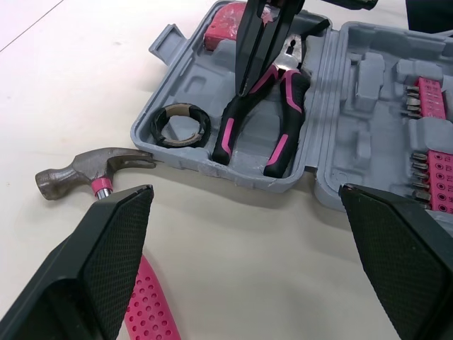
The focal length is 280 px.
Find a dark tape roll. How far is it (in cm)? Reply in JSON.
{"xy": [163, 115], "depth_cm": 20.7}
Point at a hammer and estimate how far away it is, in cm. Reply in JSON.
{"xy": [93, 168], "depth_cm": 18.5}
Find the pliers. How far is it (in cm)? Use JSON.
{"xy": [294, 84], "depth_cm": 21.5}
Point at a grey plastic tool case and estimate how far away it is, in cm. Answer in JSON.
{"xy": [357, 139], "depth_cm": 19.4}
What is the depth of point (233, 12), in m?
0.272
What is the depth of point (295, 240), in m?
0.164
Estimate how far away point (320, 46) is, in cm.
25.3
